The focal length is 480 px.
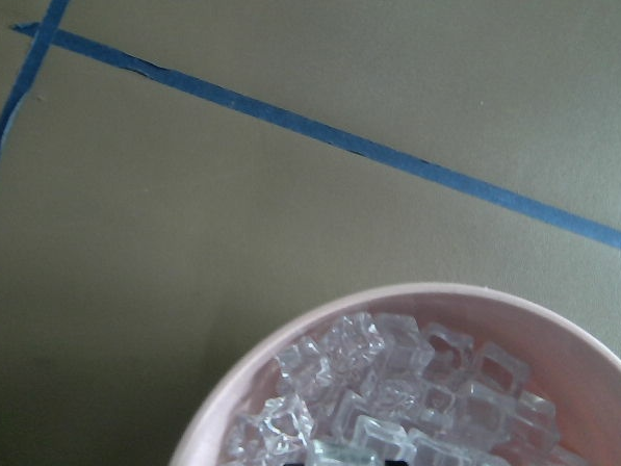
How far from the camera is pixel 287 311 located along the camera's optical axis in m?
0.269

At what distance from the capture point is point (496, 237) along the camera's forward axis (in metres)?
0.278

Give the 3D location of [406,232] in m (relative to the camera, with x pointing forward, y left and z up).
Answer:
(0.276, -0.055, 0.000)

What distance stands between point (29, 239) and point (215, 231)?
10.3 cm

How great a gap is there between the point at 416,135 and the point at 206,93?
4.90 inches

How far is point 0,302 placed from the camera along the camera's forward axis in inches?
10.28

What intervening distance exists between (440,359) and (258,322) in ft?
0.327

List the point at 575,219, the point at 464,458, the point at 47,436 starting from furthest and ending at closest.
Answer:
the point at 575,219 > the point at 47,436 > the point at 464,458

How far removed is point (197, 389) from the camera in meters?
0.262

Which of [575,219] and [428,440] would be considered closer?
[428,440]

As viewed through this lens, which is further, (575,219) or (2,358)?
(575,219)

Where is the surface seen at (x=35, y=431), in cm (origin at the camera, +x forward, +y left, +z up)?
(25.6, 14.8, -10.7)

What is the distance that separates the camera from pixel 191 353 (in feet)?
0.866

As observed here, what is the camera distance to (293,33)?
0.283 meters

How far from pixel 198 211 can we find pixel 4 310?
4.65 inches

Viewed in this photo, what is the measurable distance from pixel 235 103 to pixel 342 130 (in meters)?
0.064

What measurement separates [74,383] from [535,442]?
0.765 ft

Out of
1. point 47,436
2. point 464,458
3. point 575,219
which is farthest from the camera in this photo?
point 575,219

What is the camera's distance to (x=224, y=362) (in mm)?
265

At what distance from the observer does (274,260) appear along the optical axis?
0.271 metres

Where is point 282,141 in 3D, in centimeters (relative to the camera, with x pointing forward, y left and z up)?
(27.7, 1.6, 5.3)

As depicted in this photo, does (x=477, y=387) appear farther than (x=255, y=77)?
No

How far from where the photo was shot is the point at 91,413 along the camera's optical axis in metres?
0.258
